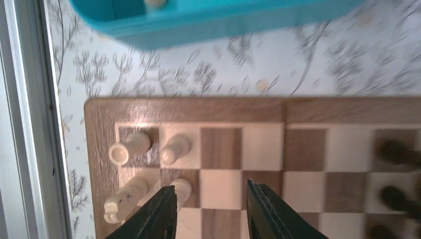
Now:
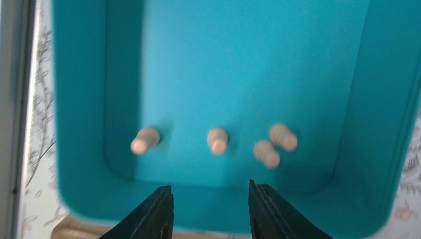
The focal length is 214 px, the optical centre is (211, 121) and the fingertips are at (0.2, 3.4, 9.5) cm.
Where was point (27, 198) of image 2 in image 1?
[60, 99]
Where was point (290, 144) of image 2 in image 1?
out of view
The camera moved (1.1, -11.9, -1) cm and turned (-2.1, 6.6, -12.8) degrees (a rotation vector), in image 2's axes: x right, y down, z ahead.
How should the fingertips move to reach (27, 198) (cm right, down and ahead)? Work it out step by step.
Same point in image 1: (60, 99)
Lens distortion: small
Without the rotation = (60, 99) rotated by (2.1, -6.6, 12.8) degrees = (29, 49)
Disparity in y = 49 - 198 = -149 px
Pixels from centre = 49 - 121 = -72 px
Depth = (focal length * move down - pixels from centre * move ahead) / disparity = (214 * (-11.9) - (-72) * (-1)) / (-149) = (-2546.6 - 72) / (-149) = -2618.6 / (-149) = 17.6 cm
Right of the camera: about -15.4 cm
Down from the camera: about 6.4 cm
Offset = (right, down, depth) - fingertips = (-15.4, 6.4, 17.6) - (0.2, 3.4, 9.5) = (-15.6, 3.0, 8.1) cm
Between the fingers? no
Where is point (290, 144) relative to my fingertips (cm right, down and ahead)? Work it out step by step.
Same point in image 1: out of view, so can't triangulate
Depth by eye: about 14.1 cm
Right of the camera = (x - centre x) * depth / focal length = (290 - 211) * 14.1 / 214 = 5.2 cm
Down from the camera = (y - centre y) * depth / focal length = (144 - 121) * 14.1 / 214 = 1.5 cm
Offset = (right, down, depth) - fingertips = (5.2, 1.5, 14.1) - (0.2, 3.4, 9.5) = (5.0, -1.9, 4.6) cm
Between the fingers? no
